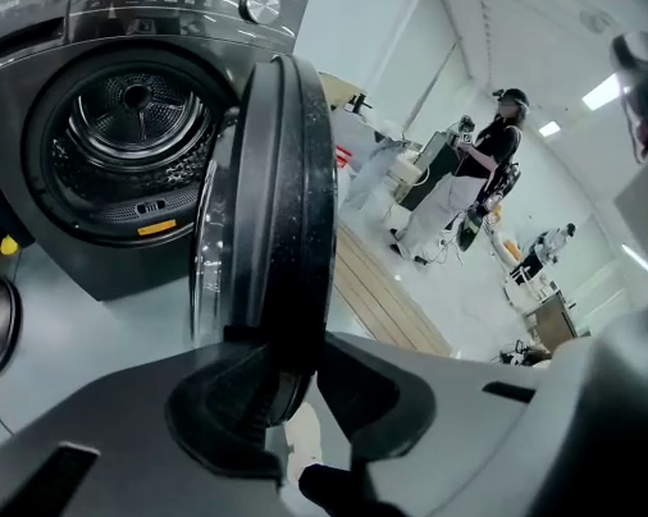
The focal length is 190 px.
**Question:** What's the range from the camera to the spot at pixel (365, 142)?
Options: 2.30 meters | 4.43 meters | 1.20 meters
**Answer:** 1.20 meters

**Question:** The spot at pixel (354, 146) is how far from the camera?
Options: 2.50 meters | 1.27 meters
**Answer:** 1.27 meters

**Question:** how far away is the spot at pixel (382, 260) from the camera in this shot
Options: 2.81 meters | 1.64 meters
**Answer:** 1.64 meters

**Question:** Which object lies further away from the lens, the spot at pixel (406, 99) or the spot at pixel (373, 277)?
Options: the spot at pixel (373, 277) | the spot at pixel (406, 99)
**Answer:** the spot at pixel (406, 99)

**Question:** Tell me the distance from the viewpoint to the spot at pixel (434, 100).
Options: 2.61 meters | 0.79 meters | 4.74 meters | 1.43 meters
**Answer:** 2.61 meters

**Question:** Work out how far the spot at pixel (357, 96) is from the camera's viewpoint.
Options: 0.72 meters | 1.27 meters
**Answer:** 1.27 meters

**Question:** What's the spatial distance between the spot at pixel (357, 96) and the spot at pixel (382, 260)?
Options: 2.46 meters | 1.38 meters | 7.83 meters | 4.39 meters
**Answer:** 1.38 meters

